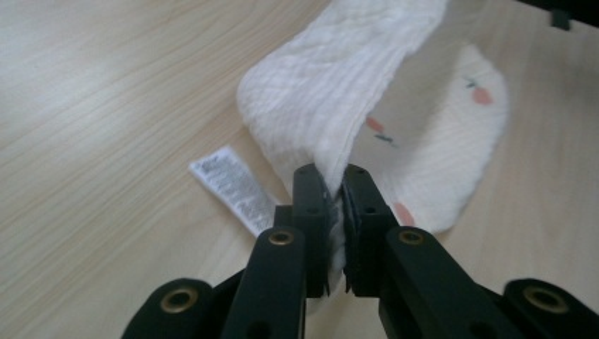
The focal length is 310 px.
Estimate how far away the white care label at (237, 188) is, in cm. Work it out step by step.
Physical size ≈ 2.5 cm
Edge pixels: (223, 203), (252, 174)
Apparent size = sqrt((252 - 223)^2 + (203 - 174)^2) = 41 px
Depth = focal length * physical size / apparent size = 310 * 2.5 / 41 = 18.9 cm
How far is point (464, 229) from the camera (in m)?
0.180
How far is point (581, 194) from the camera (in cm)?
20.6
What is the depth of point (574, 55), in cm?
31.5
